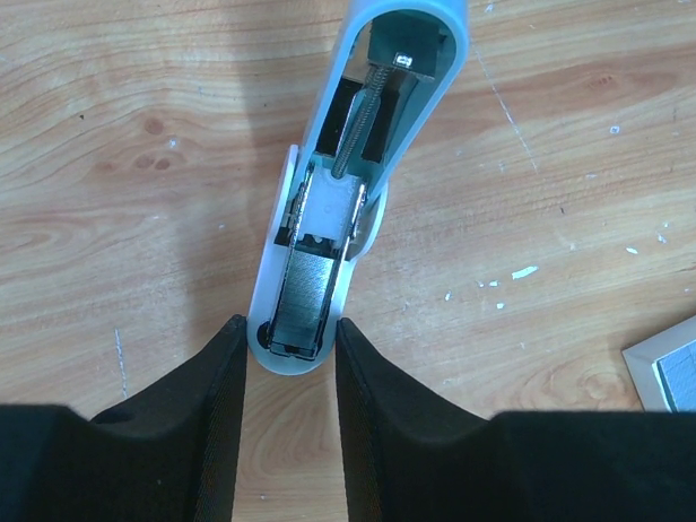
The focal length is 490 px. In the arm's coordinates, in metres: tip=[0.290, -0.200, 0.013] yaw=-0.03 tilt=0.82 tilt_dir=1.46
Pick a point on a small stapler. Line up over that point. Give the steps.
Small stapler: pixel (399, 52)
Spot straight below the gripper: (291, 327)
Error right in the picture ≈ 0.017 m
Error up in the picture ≈ 0.065 m
Picture right, in the arm's axes = (cos(yaw), sin(yaw)) = (cos(-0.03), sin(-0.03)) = (1.000, -0.030)
Picture up, in the arm's axes = (-sin(yaw), cos(yaw)) = (0.030, 1.000)
Move = error right × picture right + error up × picture up = 0.017 × (1.000, -0.030) + 0.065 × (0.030, 1.000) = (0.019, 0.064) m
Target = tip + move = (0.290, -0.200) + (0.019, 0.064) = (0.309, -0.136) m
Length of the move = √(0.019² + 0.064²) = 0.067 m
Lined up before moving (within 0.02 m)? 0.067 ≥ 0.02, so no
